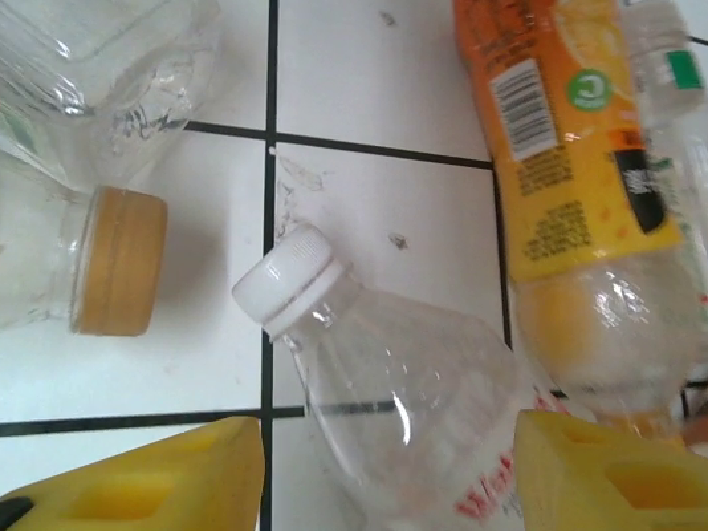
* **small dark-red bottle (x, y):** not in this picture
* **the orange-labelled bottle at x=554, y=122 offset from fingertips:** right 6.1 cm; up 2.9 cm; forward 11.7 cm
